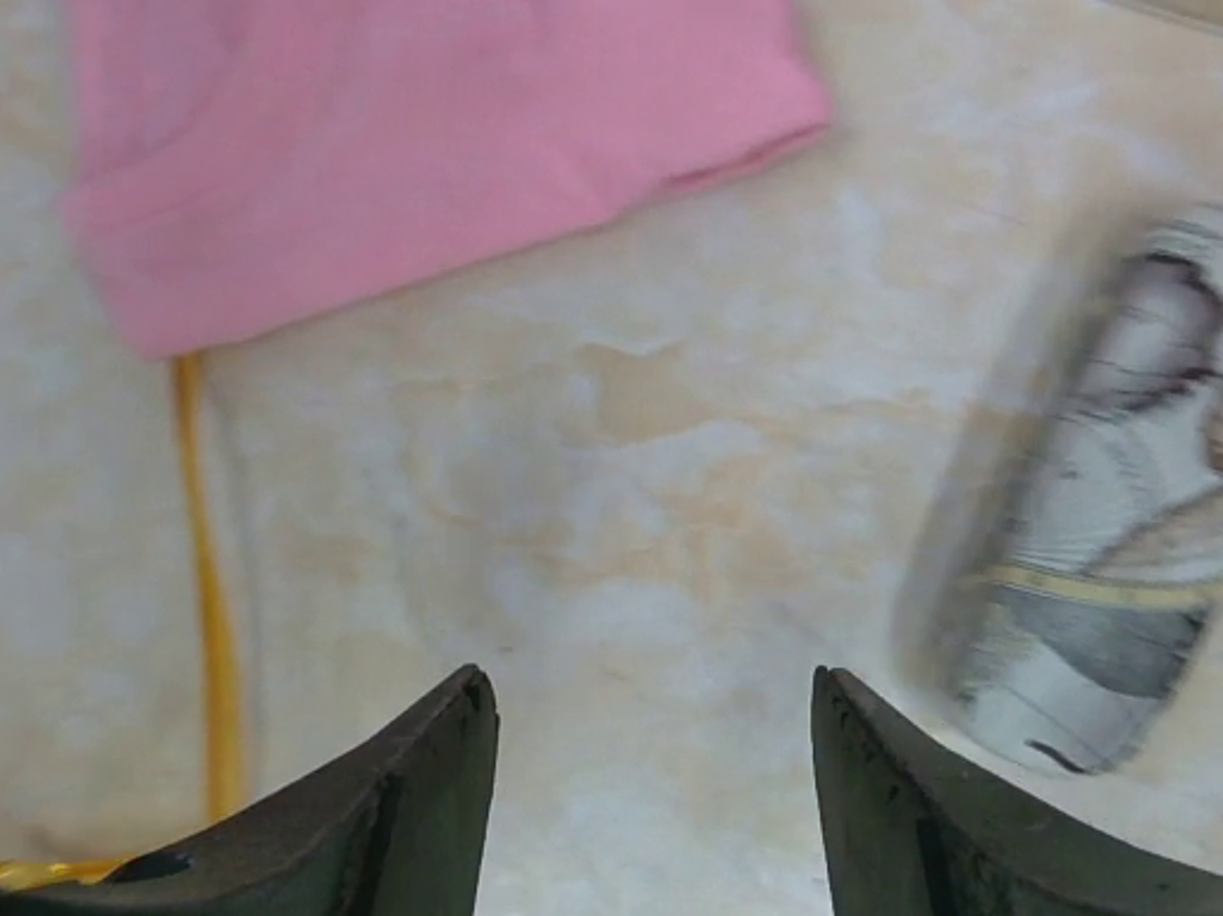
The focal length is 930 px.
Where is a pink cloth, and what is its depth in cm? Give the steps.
Position in the image: (294, 161)
Opposite edges: (79, 178), (725, 178)
Span in pixels = 725 - 79 = 646 px
True span ≈ 16.6 cm
Depth = focal length · true span / span in pixels = 930 · 16.6 / 646 = 23.9 cm
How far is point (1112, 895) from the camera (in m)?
0.063
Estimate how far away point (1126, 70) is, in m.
0.269
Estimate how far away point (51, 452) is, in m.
0.256
